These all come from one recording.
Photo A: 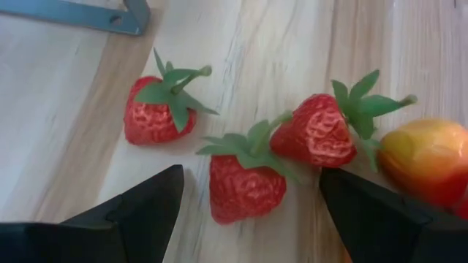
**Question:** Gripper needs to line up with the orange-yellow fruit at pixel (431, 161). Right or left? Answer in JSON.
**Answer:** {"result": "right"}

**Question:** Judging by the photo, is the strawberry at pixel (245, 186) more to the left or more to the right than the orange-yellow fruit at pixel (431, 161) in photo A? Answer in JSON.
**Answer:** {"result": "left"}

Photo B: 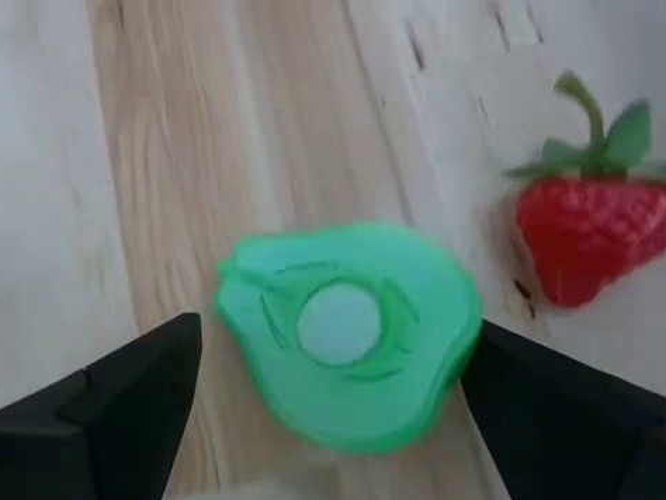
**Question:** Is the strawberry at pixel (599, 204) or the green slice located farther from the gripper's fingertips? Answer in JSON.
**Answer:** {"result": "strawberry"}

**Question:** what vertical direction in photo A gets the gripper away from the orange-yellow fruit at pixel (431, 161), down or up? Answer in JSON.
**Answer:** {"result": "down"}

